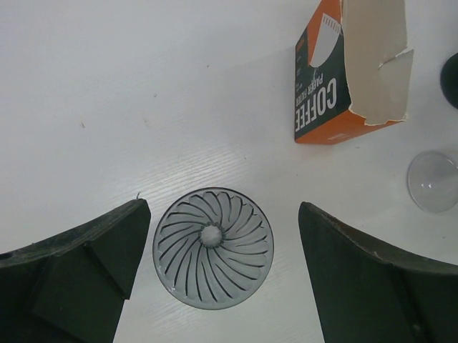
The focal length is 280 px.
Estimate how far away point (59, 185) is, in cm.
31.9
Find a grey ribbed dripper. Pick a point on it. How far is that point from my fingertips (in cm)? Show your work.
Where the fingertips would meet: at (223, 204), depth: about 15.0 cm
Grey ribbed dripper: at (212, 246), depth: about 32.1 cm
Ahead = object depth - fingertip depth = 32.1 - 15.0 = 17.1 cm
Right of the fingertips: about -1.7 cm
Down from the fingertips: about 6.7 cm
Distance = sqrt(ahead^2 + right^2 + down^2) = sqrt(17.1^2 + (-1.7)^2 + 6.7^2) = 18.4 cm
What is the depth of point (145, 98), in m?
0.34
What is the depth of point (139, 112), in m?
0.34
